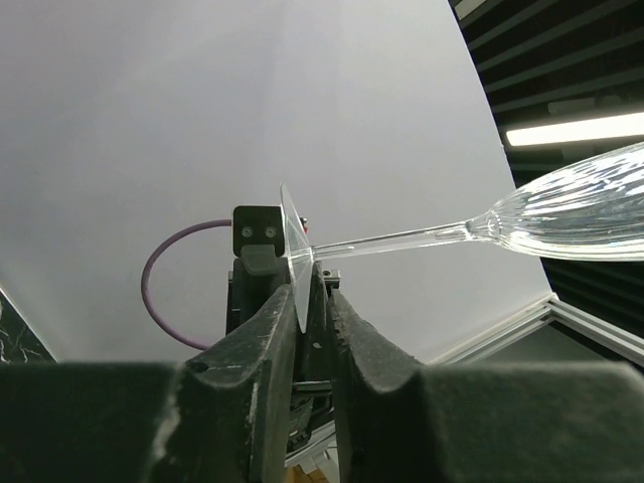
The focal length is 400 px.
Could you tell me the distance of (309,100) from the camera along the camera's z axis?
0.710 m

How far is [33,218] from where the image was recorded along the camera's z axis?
722 mm

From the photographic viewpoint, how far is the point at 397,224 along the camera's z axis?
769 millimetres

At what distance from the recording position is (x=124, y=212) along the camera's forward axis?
2.400ft

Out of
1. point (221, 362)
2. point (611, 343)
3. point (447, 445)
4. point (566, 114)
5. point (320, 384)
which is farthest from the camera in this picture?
point (566, 114)

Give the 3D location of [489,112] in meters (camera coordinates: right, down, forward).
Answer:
(0.331, -0.250, 0.742)

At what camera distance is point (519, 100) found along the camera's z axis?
95.13 inches

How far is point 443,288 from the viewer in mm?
823

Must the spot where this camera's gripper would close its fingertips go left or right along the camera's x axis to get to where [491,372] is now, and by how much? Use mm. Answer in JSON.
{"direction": "right", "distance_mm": 17}

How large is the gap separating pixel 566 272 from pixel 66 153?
314.2 cm

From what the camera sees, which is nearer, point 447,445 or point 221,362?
point 447,445

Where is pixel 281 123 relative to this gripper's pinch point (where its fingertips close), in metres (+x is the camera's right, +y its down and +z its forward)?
(-0.059, -0.238, 0.565)

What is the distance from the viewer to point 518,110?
2.504 metres

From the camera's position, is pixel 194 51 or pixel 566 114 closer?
pixel 194 51

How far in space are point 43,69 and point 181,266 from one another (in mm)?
417

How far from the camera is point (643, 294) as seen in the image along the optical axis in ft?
7.397

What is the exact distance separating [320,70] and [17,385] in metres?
0.744

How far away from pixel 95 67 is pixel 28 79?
0.385 ft

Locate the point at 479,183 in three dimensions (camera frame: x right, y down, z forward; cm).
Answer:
(32.2, -11.9, 76.8)

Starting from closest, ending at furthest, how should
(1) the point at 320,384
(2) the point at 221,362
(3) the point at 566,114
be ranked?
(2) the point at 221,362 < (1) the point at 320,384 < (3) the point at 566,114

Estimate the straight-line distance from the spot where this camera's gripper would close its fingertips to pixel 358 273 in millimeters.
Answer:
647

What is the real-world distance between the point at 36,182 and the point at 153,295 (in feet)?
0.957

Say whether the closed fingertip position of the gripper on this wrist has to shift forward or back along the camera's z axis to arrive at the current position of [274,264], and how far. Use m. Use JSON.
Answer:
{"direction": "forward", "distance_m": 0.101}

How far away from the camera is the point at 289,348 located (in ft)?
0.382

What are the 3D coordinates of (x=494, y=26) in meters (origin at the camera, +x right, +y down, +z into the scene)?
(1.036, -1.253, 2.244)

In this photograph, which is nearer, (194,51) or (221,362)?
(221,362)

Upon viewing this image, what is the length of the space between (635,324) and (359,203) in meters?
2.614
